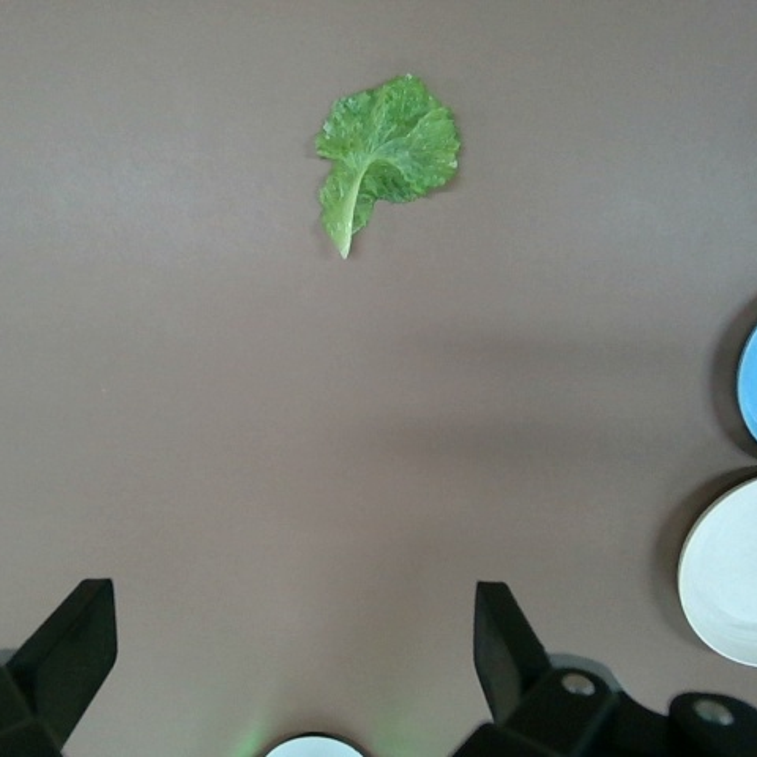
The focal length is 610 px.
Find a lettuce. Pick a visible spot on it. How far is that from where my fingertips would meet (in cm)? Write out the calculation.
Where the fingertips would meet: at (294, 616), depth ≈ 16.4 cm
Lettuce: at (388, 141), depth ≈ 56.5 cm
Forward = object depth - fingertip depth = 56.5 - 16.4 = 40.1 cm
Right of the fingertips ≈ 6.2 cm
Down from the fingertips ≈ -28.9 cm
Distance = sqrt(forward^2 + right^2 + down^2) = sqrt(40.1^2 + 6.2^2 + (-28.9)^2) = 49.8 cm
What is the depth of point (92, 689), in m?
0.14
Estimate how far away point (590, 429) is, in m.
0.64
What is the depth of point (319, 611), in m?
0.69
